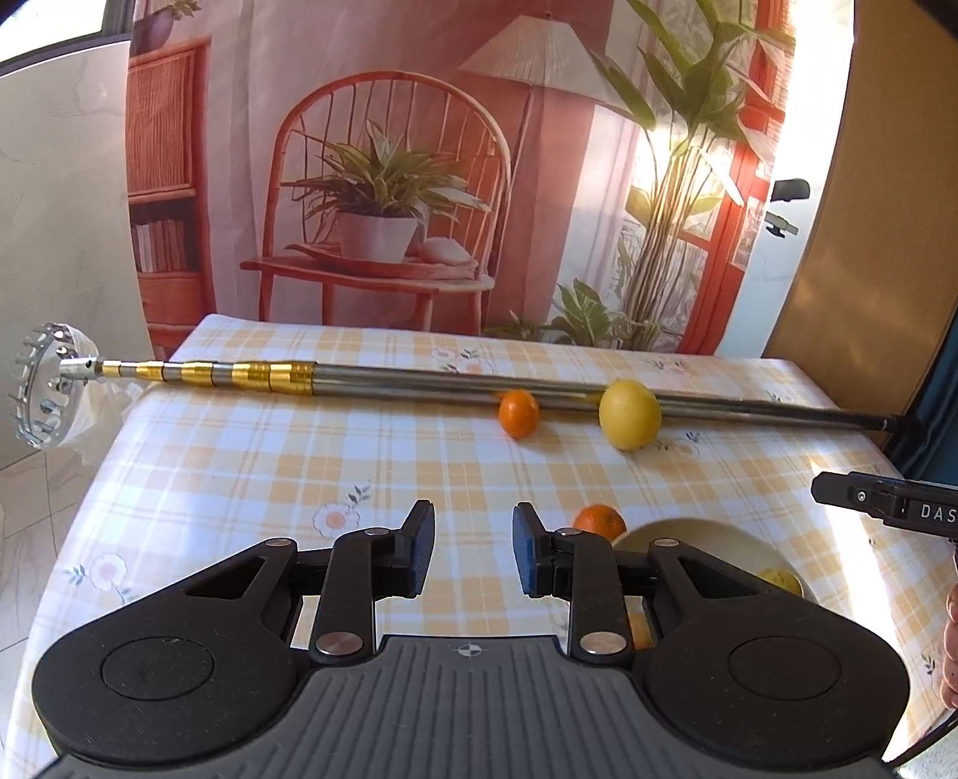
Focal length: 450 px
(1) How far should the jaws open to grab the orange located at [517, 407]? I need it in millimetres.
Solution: 34
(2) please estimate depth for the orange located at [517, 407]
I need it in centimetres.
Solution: 36.7
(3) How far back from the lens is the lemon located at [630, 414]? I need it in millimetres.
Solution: 358
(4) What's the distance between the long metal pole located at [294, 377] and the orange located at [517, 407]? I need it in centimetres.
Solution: 19.3
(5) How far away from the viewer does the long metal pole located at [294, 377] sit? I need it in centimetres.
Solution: 36.9
